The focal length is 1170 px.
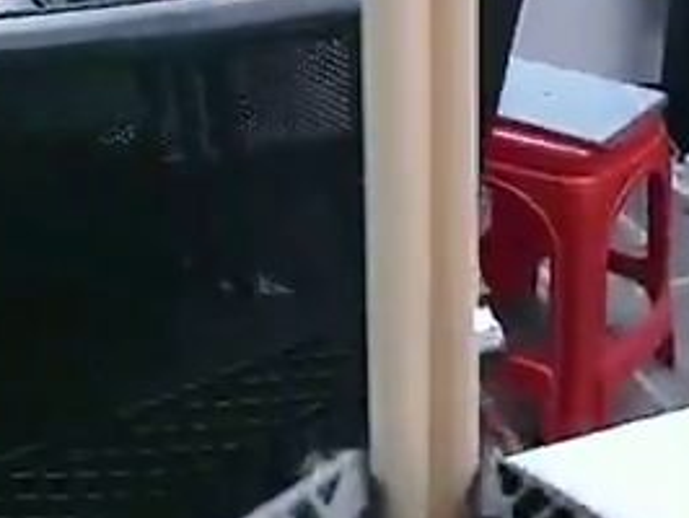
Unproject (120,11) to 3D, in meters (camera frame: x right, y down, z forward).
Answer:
(-0.087, -0.097, 0.473)

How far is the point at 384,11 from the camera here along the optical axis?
0.381 feet

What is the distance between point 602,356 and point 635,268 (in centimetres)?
17.2

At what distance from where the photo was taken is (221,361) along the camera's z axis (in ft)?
2.26

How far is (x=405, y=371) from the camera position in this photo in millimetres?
124

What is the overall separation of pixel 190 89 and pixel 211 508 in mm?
306

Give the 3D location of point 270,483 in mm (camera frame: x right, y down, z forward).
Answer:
(-45, 138, 728)

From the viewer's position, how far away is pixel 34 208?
55.1 cm

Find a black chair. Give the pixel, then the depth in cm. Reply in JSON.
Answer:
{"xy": [22, 281], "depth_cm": 59.5}

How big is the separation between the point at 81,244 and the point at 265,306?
12.7 cm

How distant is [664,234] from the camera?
5.320 ft

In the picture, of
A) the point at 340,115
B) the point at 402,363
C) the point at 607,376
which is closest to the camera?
the point at 402,363

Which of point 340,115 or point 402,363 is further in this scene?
point 340,115

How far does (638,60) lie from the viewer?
2307 millimetres

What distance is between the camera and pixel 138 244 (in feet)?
1.96

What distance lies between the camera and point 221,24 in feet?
1.59

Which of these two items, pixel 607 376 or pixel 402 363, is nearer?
pixel 402 363

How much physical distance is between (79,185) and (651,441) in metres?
0.28
